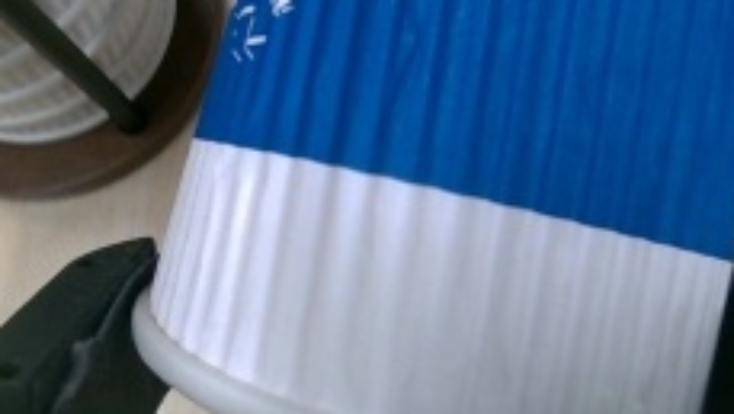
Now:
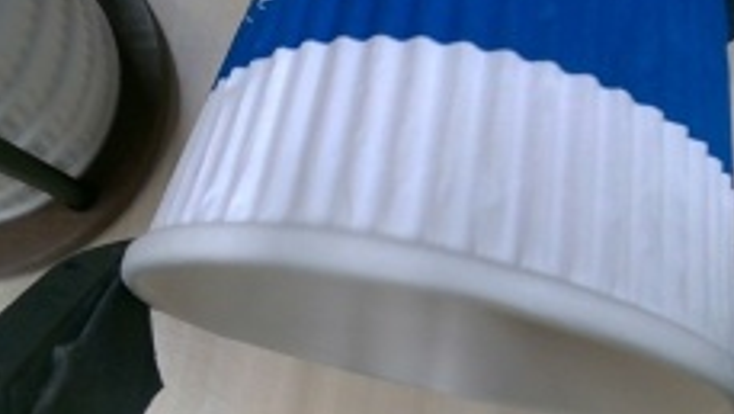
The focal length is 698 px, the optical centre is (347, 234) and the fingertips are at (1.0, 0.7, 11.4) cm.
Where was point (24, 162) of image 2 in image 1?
[88, 72]
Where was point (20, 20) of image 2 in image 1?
out of view
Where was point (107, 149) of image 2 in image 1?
[160, 74]
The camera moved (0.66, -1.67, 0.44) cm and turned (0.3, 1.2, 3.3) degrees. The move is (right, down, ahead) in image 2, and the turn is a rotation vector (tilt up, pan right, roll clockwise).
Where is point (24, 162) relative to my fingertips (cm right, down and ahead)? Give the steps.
In image 1: (88, 72)
Lens distortion: small
Without the rotation = (88, 72) rotated by (-0.3, -1.2, -3.3) degrees = (63, 90)
Parallax in y = 90 - 162 = -72 px
Pixels from centre = 90 - 234 = -144 px
Depth = (focal length · move down - pixels from centre · move ahead) / parallax = (698 · (-1.67) - (-144) · 0.44) / (-72) = (-1165.66 - (-63.36)) / (-72) = -1102.3 / (-72) = 15.3 cm
Right of the camera = (x - centre x) · depth / focal length = (24 - 347) · 15.3 / 698 = -7.1 cm
Down from the camera = (y - centre y) · depth / focal length = (162 - 234) · 15.3 / 698 = -1.6 cm
From the fingertips = (right, down, depth) - fingertips = (-7.1, -1.6, 15.3) - (1.0, 0.7, 11.4) = (-8.1, -2.3, 3.9) cm
Is that point where the fingertips would close? no
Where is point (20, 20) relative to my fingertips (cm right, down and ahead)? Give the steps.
In image 1: out of view, so can't triangulate
Depth ≈ 13.5 cm
Right of the camera = (x - centre x) · depth / focal length = (20 - 347) · 13.5 / 698 = -6.3 cm
Down from the camera = (y - centre y) · depth / focal length = (20 - 234) · 13.5 / 698 = -4.1 cm
From the fingertips = (right, down, depth) - fingertips = (-6.3, -4.1, 13.5) - (1.0, 0.7, 11.4) = (-7.3, -4.8, 2.1) cm
Is that point where the fingertips would close? no
